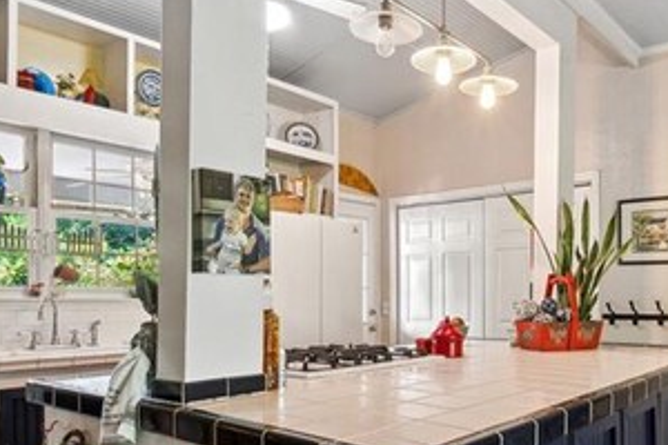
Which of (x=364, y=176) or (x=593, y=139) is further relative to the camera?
(x=364, y=176)

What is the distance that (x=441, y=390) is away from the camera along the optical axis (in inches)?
61.5

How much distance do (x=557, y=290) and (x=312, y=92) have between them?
2.73m

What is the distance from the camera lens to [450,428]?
1125 millimetres

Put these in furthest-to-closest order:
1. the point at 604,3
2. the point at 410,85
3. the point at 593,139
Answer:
the point at 410,85 → the point at 593,139 → the point at 604,3

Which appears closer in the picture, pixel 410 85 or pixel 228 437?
pixel 228 437

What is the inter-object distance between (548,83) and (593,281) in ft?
3.61

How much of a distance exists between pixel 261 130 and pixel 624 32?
3.09m

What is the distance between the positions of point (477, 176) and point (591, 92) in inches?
40.2

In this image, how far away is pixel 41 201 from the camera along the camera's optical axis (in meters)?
3.59

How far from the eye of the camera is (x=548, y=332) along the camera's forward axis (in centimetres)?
255

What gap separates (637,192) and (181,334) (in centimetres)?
349

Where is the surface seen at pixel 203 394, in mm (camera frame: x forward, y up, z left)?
(1486, -412, 299)

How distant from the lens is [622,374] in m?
1.80

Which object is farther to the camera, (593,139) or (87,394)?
(593,139)

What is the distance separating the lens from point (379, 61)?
4.69 metres

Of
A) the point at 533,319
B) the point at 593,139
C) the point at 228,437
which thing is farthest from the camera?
the point at 593,139

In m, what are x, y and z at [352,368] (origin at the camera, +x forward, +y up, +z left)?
(1.98, -0.47, -0.07)

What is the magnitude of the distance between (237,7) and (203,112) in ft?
0.96

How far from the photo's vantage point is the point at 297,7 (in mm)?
3977

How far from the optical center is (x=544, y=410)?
1.27m

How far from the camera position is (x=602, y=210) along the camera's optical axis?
4.09m

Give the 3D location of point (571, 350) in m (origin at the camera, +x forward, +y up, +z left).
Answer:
(2.56, -0.55, -1.03)
